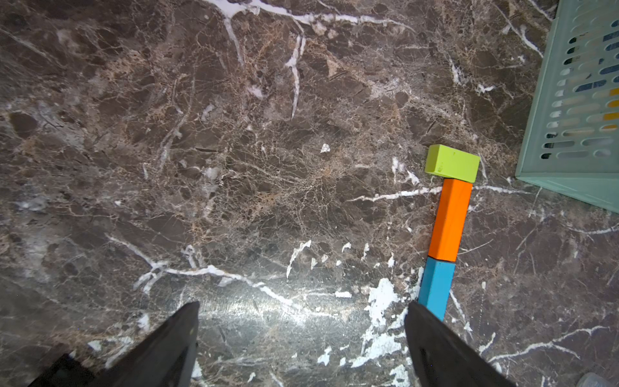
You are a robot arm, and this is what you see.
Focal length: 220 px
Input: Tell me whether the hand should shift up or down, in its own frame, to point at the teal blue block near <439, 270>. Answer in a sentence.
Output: In the tool frame, pointing straight at the teal blue block near <439, 270> requires the gripper to move down.
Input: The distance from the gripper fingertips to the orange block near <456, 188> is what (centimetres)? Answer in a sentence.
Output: Right now, the orange block near <456, 188> is 24.2 centimetres from the gripper tips.
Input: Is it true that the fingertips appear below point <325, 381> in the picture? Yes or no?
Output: No.
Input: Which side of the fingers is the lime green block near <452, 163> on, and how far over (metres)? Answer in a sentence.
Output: Relative to the jaws, the side-to-side position of the lime green block near <452, 163> is 0.170 metres to the right.
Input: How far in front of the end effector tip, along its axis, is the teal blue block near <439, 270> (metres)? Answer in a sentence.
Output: Along the gripper's pointing direction, the teal blue block near <439, 270> lies ahead of the fingertips by 0.127 metres.
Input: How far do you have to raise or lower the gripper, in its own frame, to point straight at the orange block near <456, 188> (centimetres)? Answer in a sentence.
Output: The gripper's vertical error to the orange block near <456, 188>, expressed in its own frame, is 2.0 centimetres down.
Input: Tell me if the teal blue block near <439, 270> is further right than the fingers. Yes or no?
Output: yes
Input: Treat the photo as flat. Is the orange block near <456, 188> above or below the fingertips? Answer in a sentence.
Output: In the photo, the orange block near <456, 188> is above the fingertips.
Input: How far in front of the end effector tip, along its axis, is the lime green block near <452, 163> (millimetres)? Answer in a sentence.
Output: The fingertips would draw level with the lime green block near <452, 163> after a forward move of 171 millimetres.
